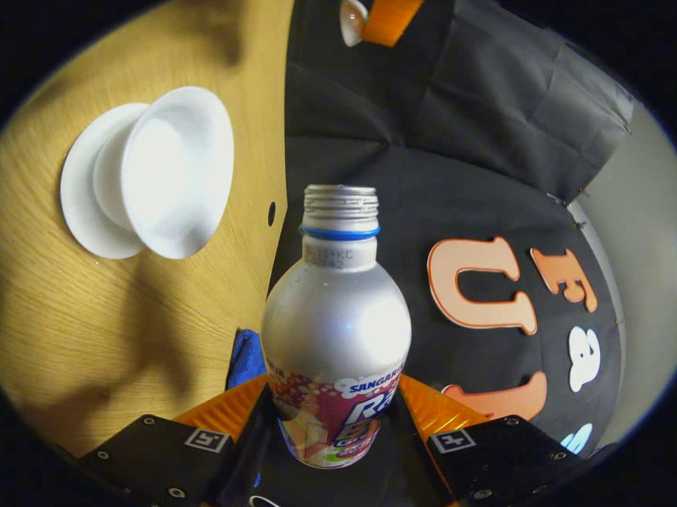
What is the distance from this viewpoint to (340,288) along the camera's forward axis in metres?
0.079

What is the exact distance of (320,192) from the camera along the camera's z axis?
0.078m

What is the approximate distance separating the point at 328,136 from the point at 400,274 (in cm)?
48.6

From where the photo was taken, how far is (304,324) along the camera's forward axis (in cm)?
7.4

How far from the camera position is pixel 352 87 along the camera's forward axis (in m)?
0.637

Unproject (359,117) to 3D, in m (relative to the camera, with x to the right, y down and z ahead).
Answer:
(0.064, -0.465, 0.647)

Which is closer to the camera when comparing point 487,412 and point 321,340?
point 321,340

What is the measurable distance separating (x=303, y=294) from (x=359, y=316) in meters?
0.020

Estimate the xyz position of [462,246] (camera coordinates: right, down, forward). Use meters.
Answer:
(0.331, -0.024, 0.612)

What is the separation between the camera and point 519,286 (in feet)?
1.823

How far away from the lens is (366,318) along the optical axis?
75 mm

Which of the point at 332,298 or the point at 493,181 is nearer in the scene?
the point at 332,298

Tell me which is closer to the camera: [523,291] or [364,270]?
[364,270]

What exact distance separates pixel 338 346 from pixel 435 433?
0.186 feet

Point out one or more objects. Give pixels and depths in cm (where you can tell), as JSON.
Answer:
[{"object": "bottle", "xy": [335, 324], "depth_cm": 7.3}, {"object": "lid", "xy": [352, 19]}, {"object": "teacup", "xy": [176, 171]}]

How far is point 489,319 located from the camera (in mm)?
486

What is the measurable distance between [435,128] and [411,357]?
0.746m

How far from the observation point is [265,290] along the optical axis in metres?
0.530
